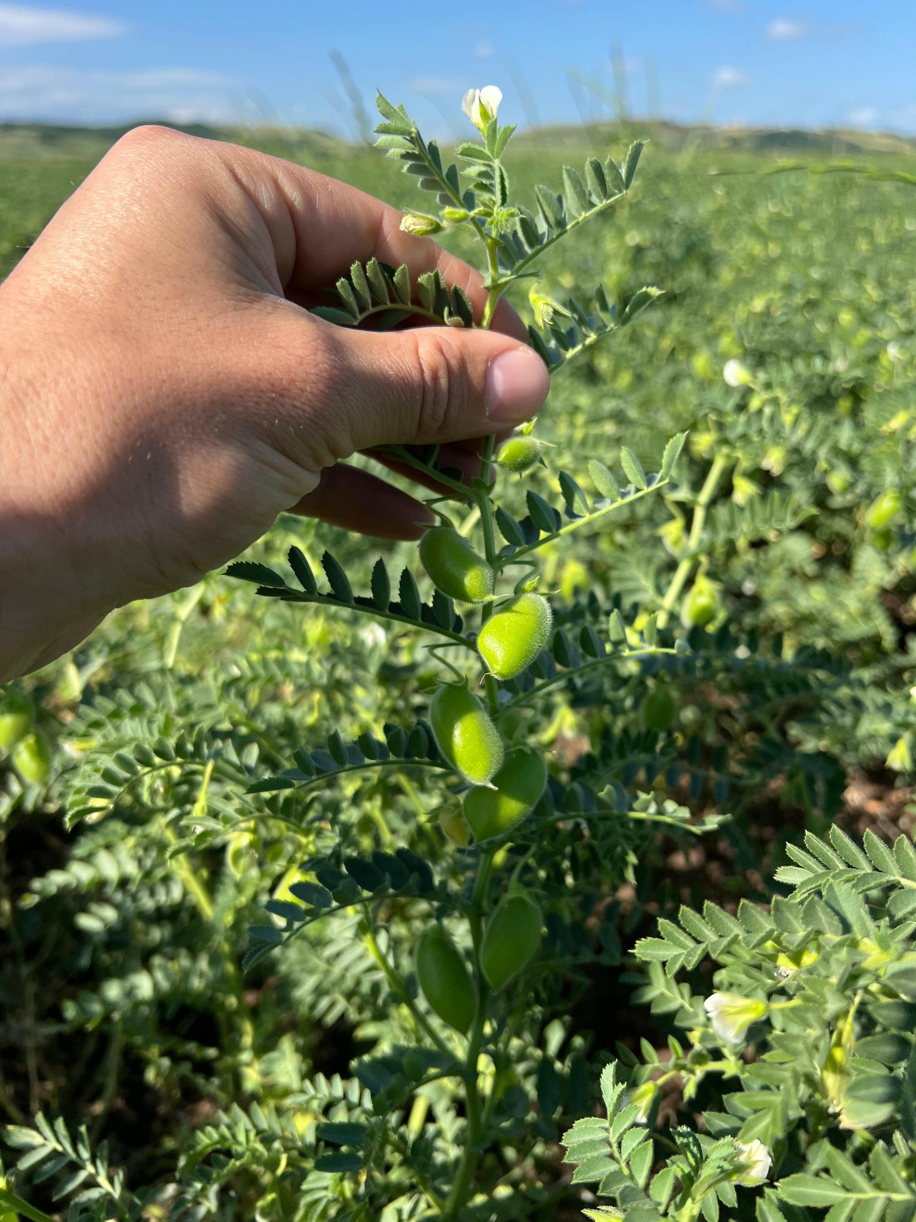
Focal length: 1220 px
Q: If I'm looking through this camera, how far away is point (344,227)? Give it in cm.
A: 31.2 centimeters
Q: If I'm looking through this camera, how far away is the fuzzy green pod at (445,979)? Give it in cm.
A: 27.1 centimeters
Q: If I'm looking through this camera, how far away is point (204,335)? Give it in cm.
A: 25.4 centimeters
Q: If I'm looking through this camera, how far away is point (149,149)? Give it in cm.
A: 28.0 centimeters
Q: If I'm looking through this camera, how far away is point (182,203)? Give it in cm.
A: 26.8 centimeters
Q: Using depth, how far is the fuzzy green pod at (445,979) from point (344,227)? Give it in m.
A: 0.187 meters
